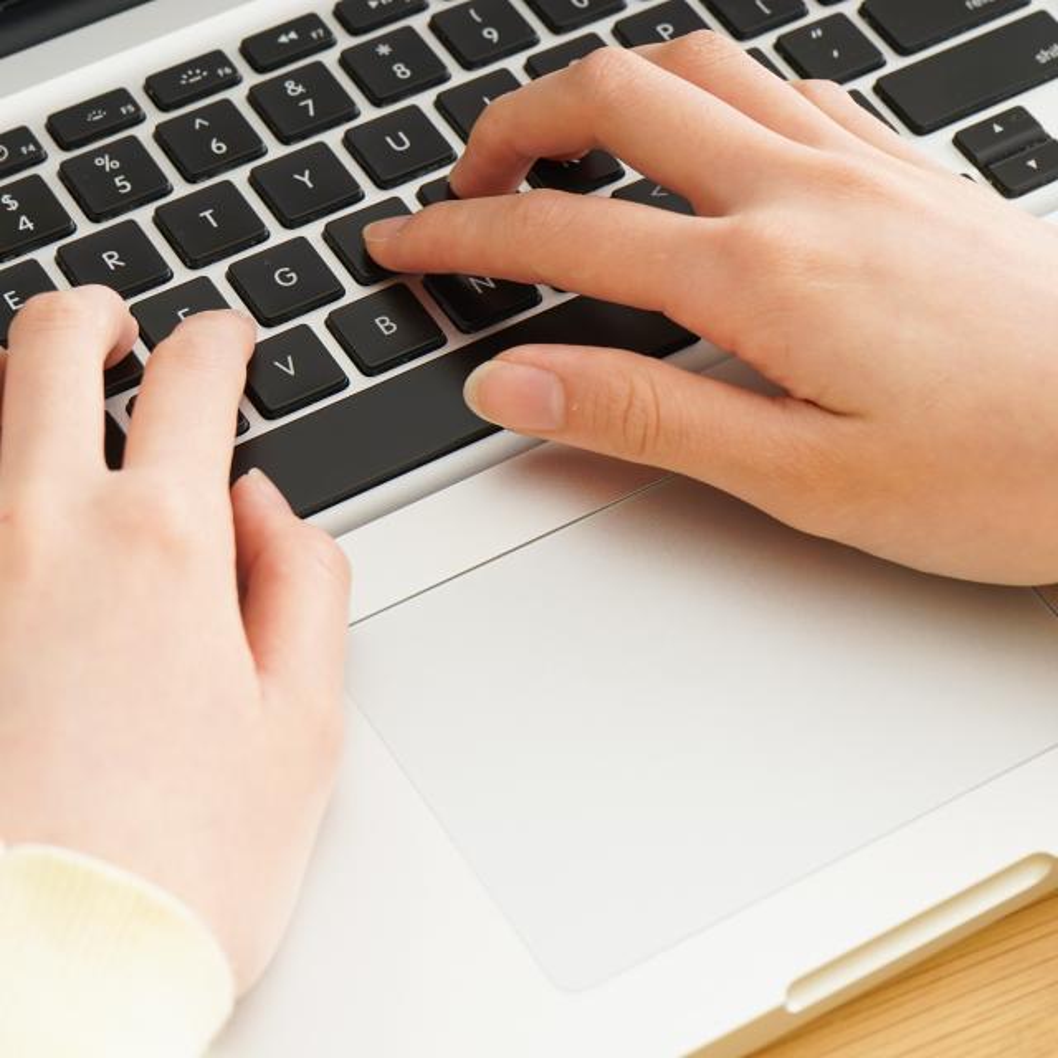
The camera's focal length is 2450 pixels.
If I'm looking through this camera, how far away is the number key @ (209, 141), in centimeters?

45.5 cm

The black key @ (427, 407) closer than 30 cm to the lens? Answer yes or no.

No

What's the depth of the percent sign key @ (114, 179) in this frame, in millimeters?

449 mm

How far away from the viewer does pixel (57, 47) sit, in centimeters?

47.2 cm

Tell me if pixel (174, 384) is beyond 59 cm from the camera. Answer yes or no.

No

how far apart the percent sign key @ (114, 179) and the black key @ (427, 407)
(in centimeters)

7.6 cm

